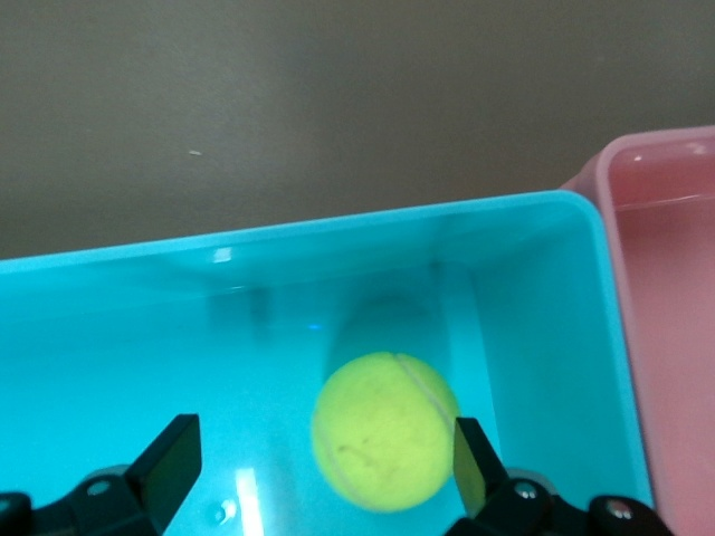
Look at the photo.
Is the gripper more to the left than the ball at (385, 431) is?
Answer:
Yep
